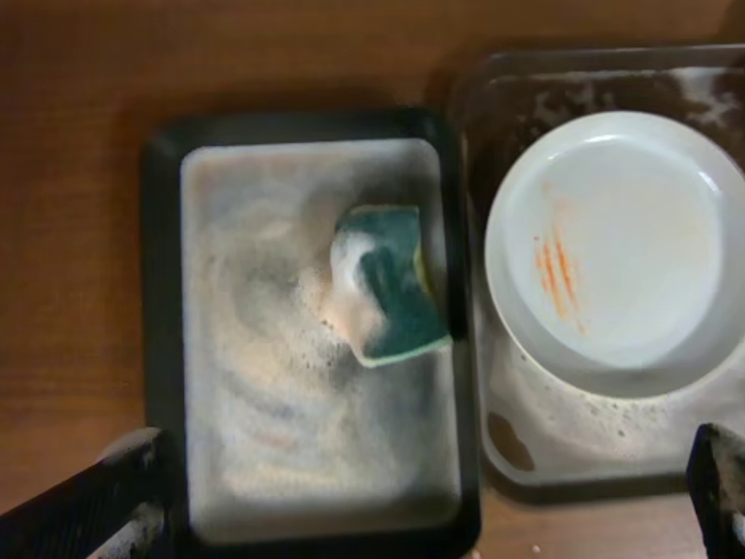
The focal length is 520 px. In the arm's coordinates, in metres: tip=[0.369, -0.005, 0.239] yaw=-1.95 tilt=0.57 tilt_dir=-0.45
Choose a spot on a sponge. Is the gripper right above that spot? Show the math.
Sponge: at (386, 319)
Where the gripper would land: (420, 367)
Gap right in the image ≈ -0.020 m
Gap up in the image ≈ 0.030 m
Image right, in the arm's axes = (cos(yaw), sin(yaw)) = (cos(-1.95), sin(-1.95)) = (-0.370, -0.929)
Image up, in the arm's axes = (-sin(yaw), cos(yaw)) = (0.929, -0.370)
Move = gap right · image right + gap up · image up = -0.020 · (-0.370, -0.929) + 0.030 · (0.929, -0.370) = (0.035, 0.007) m
New position = tip + move = (0.369, -0.005) + (0.035, 0.007) = (0.404, 0.002) m
Length of the move = √(0.035² + 0.007²) = 0.036 m
Lined up (within 0.02 m)? 0.036 ≥ 0.02, so no
